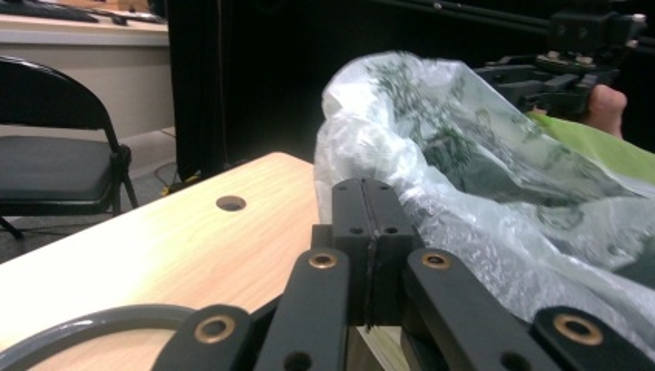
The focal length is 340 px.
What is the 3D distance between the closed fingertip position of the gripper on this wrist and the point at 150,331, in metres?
0.33

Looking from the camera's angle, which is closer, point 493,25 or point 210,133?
point 493,25

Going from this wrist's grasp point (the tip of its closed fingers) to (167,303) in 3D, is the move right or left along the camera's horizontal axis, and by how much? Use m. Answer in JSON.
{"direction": "left", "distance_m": 0.187}

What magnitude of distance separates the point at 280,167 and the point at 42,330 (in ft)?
1.56

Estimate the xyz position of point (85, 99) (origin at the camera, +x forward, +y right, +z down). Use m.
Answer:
(0.752, -0.547, -0.193)

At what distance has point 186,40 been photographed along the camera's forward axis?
1.34m

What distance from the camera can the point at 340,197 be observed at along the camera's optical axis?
3.95 inches

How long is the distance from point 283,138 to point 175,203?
1.15 metres

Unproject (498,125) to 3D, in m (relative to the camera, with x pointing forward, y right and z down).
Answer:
(0.223, 0.115, -0.039)

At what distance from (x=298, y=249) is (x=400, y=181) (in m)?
0.37

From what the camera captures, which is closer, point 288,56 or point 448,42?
point 448,42

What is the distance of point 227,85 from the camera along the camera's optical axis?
158.2 centimetres

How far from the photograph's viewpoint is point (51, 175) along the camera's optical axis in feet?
3.01

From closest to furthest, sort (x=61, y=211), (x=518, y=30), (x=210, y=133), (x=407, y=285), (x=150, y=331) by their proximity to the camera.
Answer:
(x=407, y=285) < (x=150, y=331) < (x=61, y=211) < (x=518, y=30) < (x=210, y=133)

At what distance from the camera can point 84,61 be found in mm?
1310

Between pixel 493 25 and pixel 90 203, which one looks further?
pixel 493 25

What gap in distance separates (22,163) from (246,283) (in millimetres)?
947

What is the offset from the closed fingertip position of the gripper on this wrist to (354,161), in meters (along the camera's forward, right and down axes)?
(0.039, 0.002, -0.017)

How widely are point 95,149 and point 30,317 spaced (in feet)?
3.06

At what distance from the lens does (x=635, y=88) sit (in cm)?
97.4

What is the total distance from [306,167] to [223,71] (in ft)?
3.26

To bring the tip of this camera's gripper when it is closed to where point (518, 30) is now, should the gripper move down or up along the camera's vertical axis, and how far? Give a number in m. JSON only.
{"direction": "up", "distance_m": 0.491}

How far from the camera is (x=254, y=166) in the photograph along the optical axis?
2.315 ft

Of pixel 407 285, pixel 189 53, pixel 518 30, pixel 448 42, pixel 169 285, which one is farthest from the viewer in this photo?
pixel 189 53

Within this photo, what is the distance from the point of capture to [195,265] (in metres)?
0.43

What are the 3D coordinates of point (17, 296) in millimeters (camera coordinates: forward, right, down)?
(343, -319, 115)

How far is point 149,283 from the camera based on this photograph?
1.272 ft
